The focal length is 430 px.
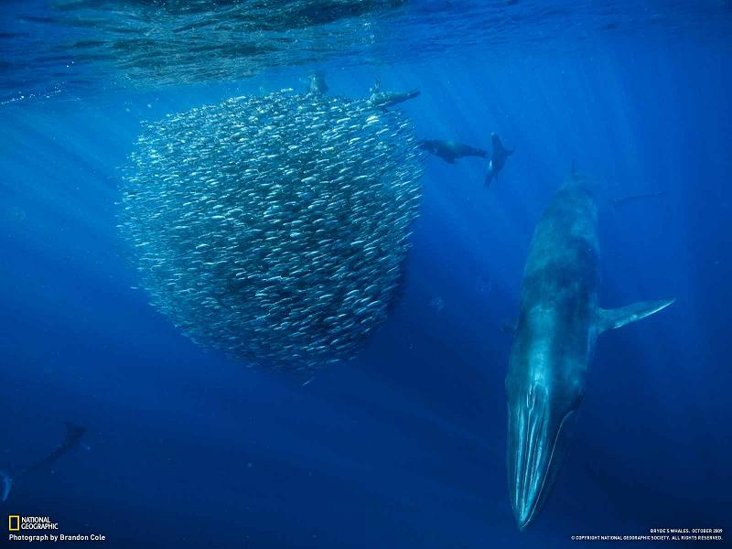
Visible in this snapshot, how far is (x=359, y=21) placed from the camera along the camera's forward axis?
15516 mm

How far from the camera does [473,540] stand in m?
14.3

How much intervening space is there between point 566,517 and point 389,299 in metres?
8.43

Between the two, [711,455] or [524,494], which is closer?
[524,494]

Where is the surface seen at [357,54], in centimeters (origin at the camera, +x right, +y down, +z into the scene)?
(-47, -1184, 2334)

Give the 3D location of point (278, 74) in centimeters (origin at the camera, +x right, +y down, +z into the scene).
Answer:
(-547, -1250, 2712)

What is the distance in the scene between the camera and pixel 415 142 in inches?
435

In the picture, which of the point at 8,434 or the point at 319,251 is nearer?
the point at 319,251

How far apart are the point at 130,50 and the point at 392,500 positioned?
19.1 meters

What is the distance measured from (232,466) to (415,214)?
579 inches

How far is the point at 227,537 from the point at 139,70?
66.7 ft

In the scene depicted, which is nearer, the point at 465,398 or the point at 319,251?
the point at 319,251

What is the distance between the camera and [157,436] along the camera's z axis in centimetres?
2122

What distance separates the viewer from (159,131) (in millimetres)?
11922

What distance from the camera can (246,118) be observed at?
10016 millimetres

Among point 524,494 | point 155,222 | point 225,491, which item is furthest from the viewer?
point 225,491

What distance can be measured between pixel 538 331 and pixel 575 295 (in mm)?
1158

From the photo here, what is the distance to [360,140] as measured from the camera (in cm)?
865

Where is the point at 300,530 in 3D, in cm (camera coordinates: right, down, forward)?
(-246, 962, 1631)

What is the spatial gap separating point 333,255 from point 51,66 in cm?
1579

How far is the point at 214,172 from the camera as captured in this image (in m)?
9.09

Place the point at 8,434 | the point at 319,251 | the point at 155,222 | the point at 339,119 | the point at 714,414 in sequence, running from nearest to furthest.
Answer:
1. the point at 319,251
2. the point at 339,119
3. the point at 155,222
4. the point at 714,414
5. the point at 8,434

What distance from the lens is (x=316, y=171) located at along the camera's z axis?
27.9 feet
